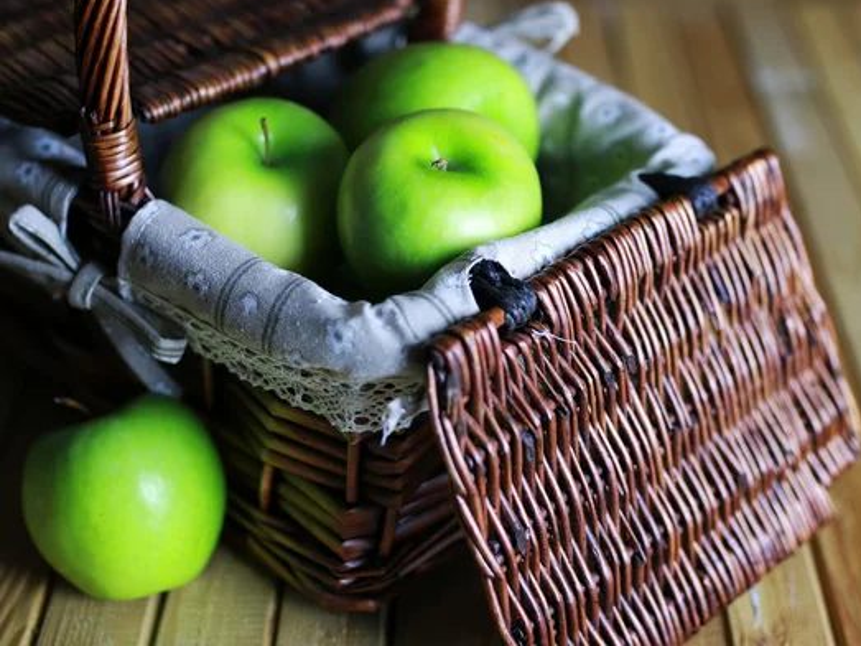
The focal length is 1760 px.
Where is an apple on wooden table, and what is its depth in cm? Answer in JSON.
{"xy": [125, 500], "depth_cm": 63.6}
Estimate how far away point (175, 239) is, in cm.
62.0
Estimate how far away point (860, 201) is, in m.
0.947
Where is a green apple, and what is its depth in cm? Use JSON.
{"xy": [437, 91], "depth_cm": 69.3}
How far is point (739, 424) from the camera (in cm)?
69.4
